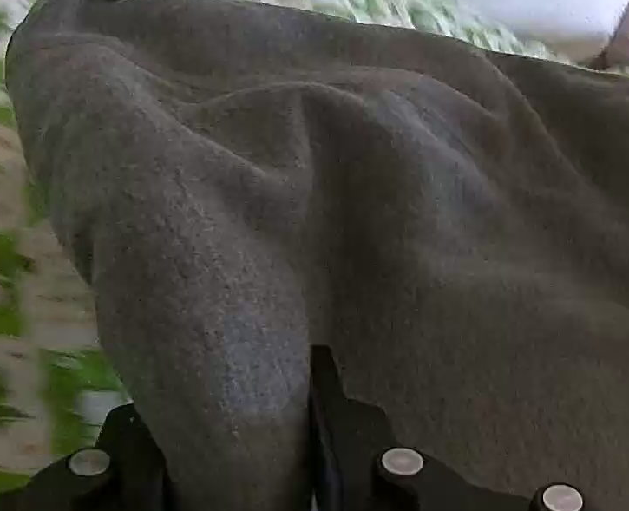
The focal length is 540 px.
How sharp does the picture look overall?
It's a bit soft and grainy, and the background is blurry.
Estimate the real-world distance between the grey fleece pants near (391, 191) and point (406, 468). Give it in mm. No need to be exact. Format: JSON
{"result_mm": 81}
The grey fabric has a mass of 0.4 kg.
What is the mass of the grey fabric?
0.4 kg
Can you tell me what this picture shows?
A close-up of a large piece of dark grey fabric with soft folds, with part of it between the black jaws of a gripper and a green and pale patterned surface behind it.
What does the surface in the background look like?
Patterned in green and pale beige or white
What's the z-distance of the grey fleece pants near (391, 191) from the camera, in mm? No need to be exact. Format: JSON
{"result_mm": 143}
